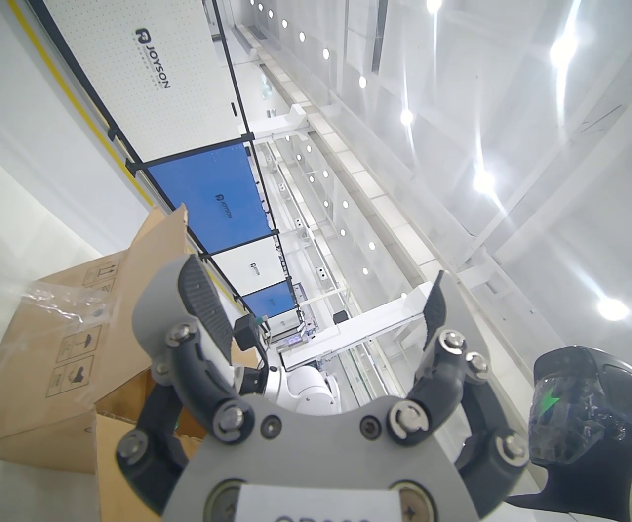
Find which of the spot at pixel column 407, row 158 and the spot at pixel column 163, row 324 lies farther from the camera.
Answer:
spot at pixel column 407, row 158
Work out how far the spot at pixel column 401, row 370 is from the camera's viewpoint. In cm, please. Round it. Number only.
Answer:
652
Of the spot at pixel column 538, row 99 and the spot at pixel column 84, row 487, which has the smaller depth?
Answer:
spot at pixel column 84, row 487
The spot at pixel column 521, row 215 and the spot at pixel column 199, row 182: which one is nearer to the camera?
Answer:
spot at pixel column 199, row 182
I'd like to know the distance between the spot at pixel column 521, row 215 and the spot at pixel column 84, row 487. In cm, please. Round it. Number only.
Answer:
490
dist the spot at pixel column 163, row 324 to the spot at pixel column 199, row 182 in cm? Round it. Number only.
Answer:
279
